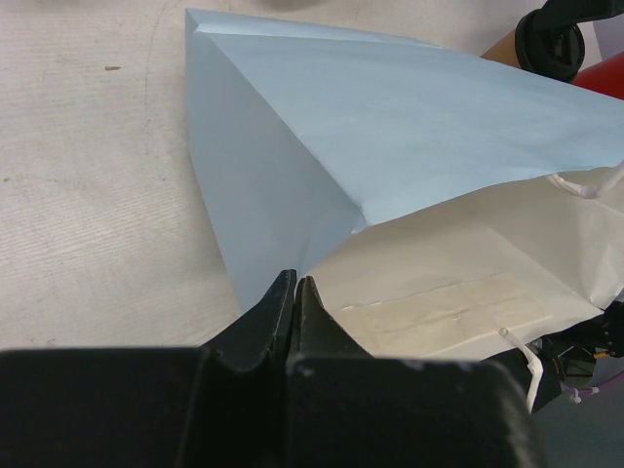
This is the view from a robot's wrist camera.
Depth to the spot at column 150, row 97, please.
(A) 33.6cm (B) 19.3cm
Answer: (A) 33.6cm
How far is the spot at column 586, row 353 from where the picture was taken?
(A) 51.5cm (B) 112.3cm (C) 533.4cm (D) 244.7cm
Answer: (A) 51.5cm
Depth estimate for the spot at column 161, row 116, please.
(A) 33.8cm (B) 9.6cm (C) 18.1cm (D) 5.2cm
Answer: (A) 33.8cm
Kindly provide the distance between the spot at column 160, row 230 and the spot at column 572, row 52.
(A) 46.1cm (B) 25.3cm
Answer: (A) 46.1cm
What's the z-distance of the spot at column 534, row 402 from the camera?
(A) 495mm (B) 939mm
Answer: (A) 495mm
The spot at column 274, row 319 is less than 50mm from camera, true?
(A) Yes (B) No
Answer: (B) No
